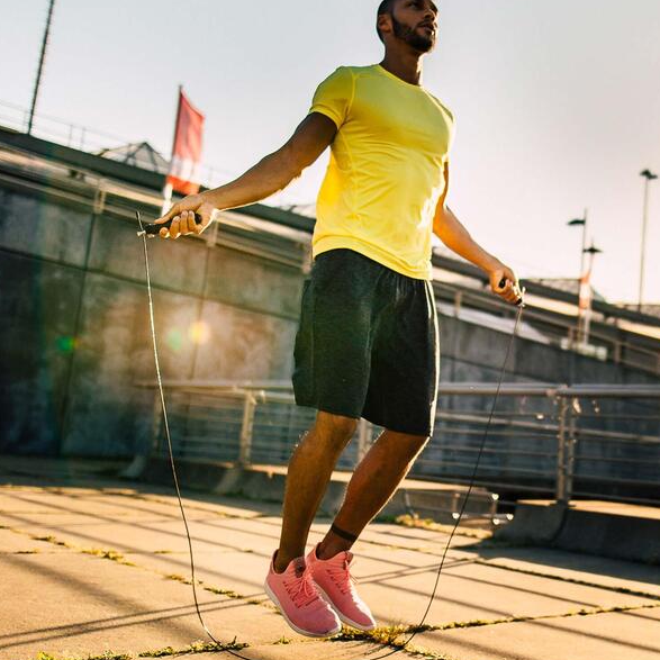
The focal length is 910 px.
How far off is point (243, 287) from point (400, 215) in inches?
453

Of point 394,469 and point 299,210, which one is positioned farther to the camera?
point 299,210

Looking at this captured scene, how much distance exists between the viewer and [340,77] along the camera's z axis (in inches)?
104

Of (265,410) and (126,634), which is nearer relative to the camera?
(126,634)

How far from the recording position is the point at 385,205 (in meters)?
2.59

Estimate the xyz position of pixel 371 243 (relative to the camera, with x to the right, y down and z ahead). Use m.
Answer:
(0.12, -0.24, 2.54)

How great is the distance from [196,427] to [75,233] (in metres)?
3.09

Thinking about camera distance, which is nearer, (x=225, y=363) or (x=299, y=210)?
(x=225, y=363)

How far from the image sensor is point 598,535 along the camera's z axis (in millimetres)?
5399

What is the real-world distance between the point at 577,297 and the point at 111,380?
21094mm

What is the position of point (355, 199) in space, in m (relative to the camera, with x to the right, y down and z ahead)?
(0.07, -0.37, 2.58)

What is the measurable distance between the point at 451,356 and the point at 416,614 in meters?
14.8

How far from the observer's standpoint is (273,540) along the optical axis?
15.8ft

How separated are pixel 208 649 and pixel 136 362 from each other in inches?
424

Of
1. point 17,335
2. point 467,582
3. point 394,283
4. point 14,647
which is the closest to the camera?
point 14,647

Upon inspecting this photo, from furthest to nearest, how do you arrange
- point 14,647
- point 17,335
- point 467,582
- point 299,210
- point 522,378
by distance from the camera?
point 299,210 → point 522,378 → point 17,335 → point 467,582 → point 14,647

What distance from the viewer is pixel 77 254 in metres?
12.3

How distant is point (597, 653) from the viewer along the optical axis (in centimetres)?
251

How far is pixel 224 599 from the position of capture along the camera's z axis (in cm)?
293

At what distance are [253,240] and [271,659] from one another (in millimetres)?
12734

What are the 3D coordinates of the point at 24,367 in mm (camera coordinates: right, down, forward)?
(-3871, 467, 11700)

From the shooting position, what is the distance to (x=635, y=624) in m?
3.05

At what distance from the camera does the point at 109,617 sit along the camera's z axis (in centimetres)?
249
